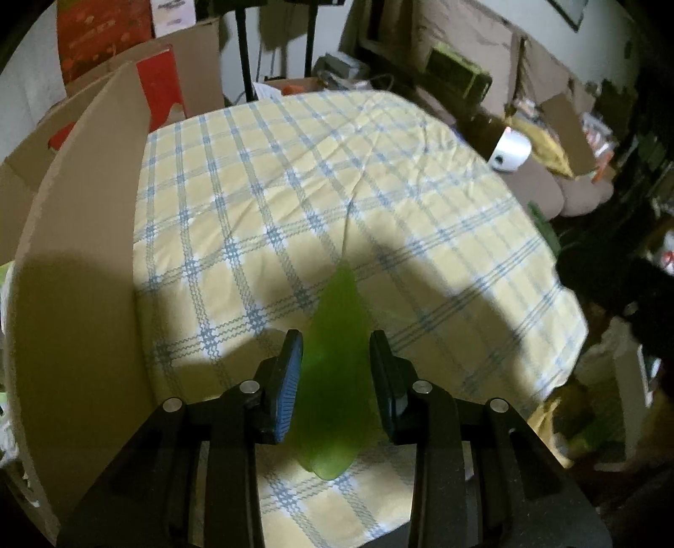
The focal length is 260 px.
> Which one's nearer, the desk at 295,177 or the point at 381,396?
The point at 381,396
> Which one is closer up, the point at 471,229 or the point at 480,133?
The point at 471,229
> the point at 388,59 or the point at 121,331 nearer to camera
The point at 121,331
> Say the depth of the point at 126,224. (Unit: metres)
0.135 m
> The point at 381,396 from the desk at 295,177, distance in metres?
0.166 m
> Please report the distance between the lens and the point at 448,378. (Unit: metres)
0.131 m
> How far is the point at 388,59 located from the point at 121,331 in metres?
0.818 m
